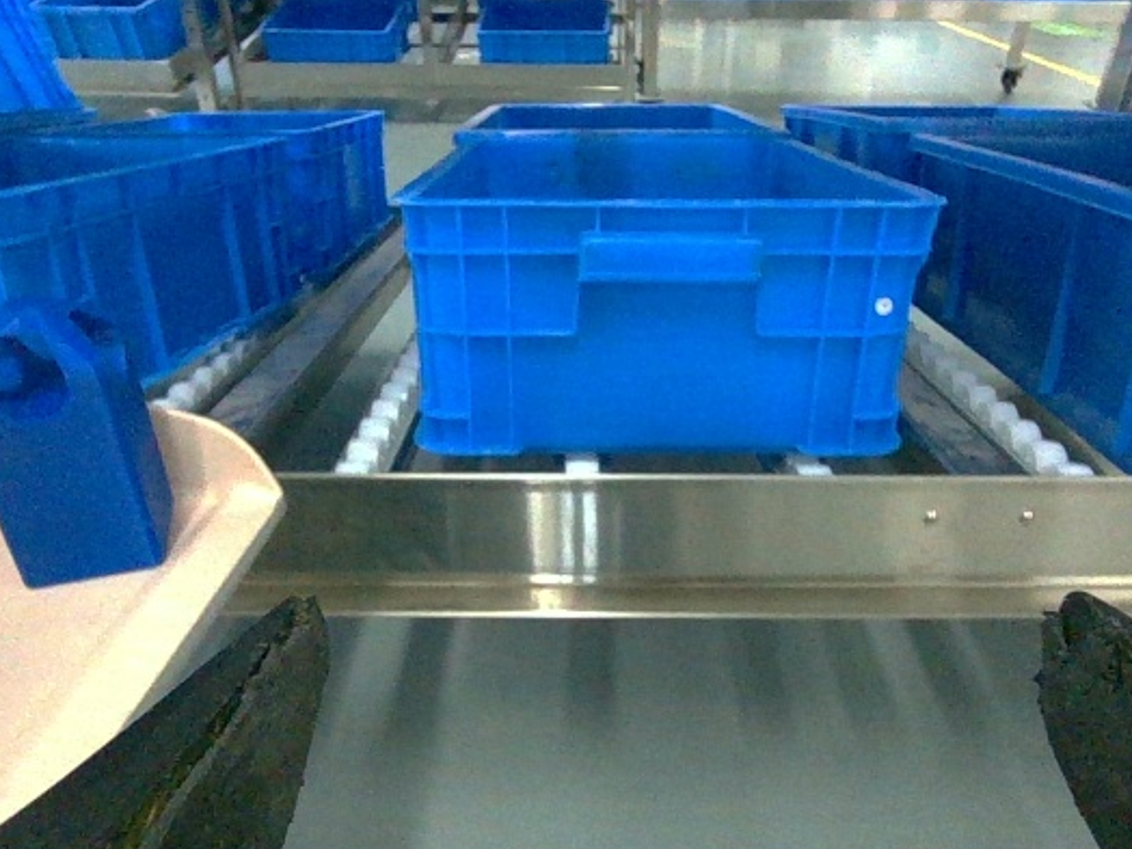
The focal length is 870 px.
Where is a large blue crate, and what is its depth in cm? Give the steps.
Position in the image: (627, 292)
Opposite edges: (415, 293), (910, 293)
Apparent span = 910 - 415 = 495 px
Actual span: about 29.5 cm
Depth = focal length * actual span / apparent span = 870 * 29.5 / 495 = 51.8 cm
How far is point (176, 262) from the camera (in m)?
0.699
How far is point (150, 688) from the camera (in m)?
0.252
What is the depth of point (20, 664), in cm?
26.2
